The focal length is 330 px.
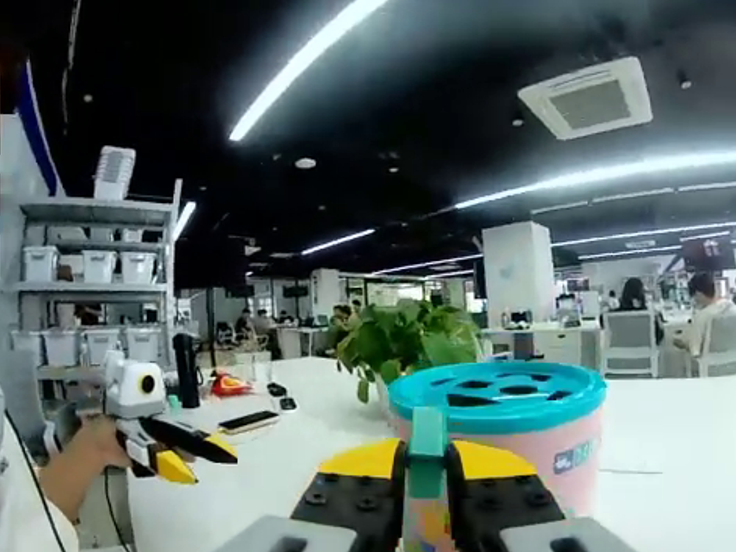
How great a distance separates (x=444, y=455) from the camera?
10.5cm

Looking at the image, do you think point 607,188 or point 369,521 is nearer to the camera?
point 369,521

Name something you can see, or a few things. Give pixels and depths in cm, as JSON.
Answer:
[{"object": "small teal wooden block", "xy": [428, 448], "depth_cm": 11.0}]

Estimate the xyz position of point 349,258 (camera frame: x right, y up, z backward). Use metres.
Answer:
(-0.364, 0.334, -6.377)

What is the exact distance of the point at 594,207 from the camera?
14.695 ft

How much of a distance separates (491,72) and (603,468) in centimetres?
254.6

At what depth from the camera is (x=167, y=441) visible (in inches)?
12.08

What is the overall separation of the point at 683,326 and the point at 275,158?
4.404 metres

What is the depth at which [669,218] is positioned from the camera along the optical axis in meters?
4.080

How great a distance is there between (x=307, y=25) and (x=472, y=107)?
155.2 centimetres

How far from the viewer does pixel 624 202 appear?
13.434ft

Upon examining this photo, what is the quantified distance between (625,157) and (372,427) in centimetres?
396.7

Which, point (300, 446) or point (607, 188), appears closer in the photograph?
point (300, 446)

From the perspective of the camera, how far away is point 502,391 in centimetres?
25.9

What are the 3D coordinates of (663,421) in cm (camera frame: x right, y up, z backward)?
(59.1, -29.5, -41.3)

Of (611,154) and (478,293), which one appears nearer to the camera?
(611,154)

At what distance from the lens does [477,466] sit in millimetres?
84

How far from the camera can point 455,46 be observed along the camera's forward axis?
180.1 centimetres
